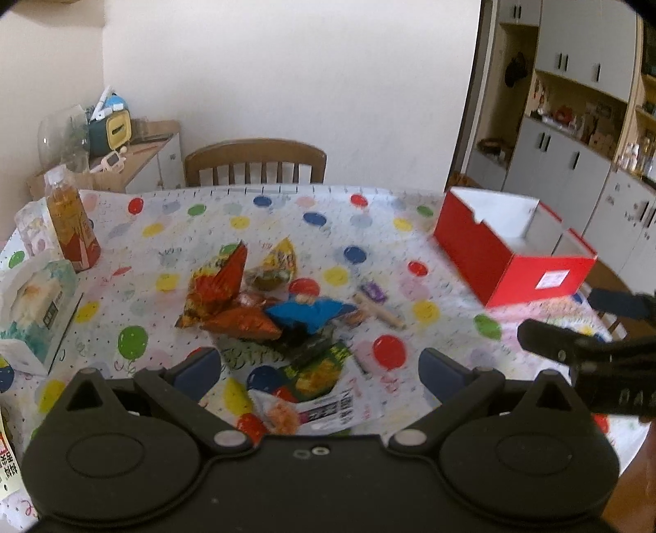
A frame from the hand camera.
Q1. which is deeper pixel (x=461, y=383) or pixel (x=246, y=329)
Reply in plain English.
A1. Farther: pixel (x=246, y=329)

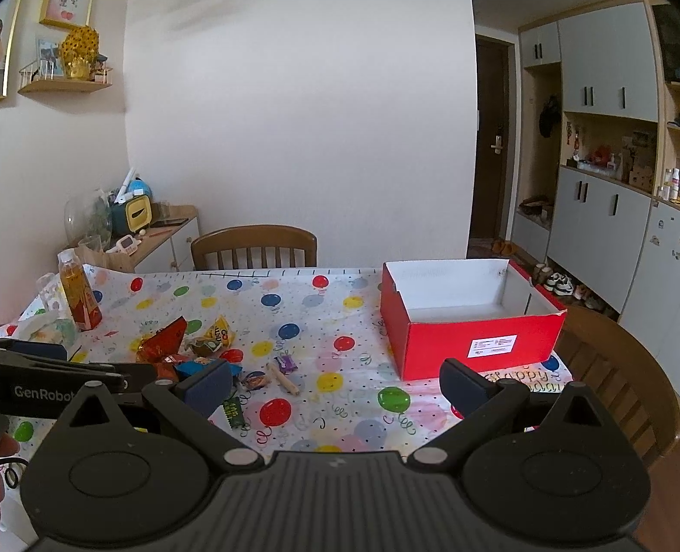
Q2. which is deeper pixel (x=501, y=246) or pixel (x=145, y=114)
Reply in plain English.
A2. Farther: pixel (x=501, y=246)

